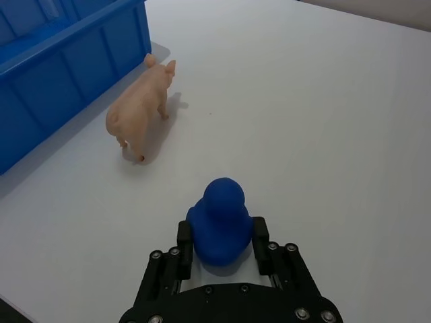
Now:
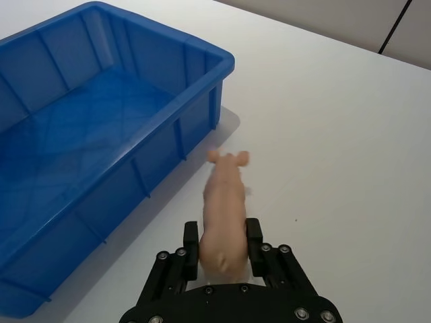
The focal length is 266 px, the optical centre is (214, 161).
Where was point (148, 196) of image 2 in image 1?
[87, 106]
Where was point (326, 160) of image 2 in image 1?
[240, 74]
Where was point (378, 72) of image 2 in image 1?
[292, 13]
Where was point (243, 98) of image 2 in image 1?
[174, 36]
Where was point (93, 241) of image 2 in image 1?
[38, 132]
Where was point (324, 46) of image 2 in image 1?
out of view
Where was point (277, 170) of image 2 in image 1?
[199, 83]
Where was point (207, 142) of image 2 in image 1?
[140, 68]
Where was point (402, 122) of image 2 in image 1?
[307, 46]
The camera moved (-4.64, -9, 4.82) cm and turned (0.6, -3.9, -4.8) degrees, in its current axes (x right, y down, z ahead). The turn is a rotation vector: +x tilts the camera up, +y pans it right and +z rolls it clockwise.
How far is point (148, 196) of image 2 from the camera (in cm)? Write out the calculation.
In image 1: (87, 106)
Lens distortion: small
Without the rotation = (87, 106) rotated by (-0.6, 3.9, 4.8) degrees = (114, 101)
Shift in y = 101 - 196 = -95 px
Pixels from centre = 101 - 161 = -60 px
Depth = (focal length * move down - pixels from centre * move ahead) / shift = (266 * (-9) - (-60) * 4.82) / (-95) = (-2394 - (-289.2)) / (-95) = -2104.8 / (-95) = 22.2 cm
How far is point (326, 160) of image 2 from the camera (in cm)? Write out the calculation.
In image 1: (240, 74)
Lens distortion: small
Without the rotation = (240, 74) rotated by (-0.6, 3.9, 4.8) degrees = (265, 79)
Shift in y = 79 - 160 = -81 px
Pixels from centre = 79 - 161 = -82 px
Depth = (focal length * move down - pixels from centre * move ahead) / shift = (266 * (-9) - (-82) * 4.82) / (-81) = (-2394 - (-395.24)) / (-81) = -1998.76 / (-81) = 24.7 cm
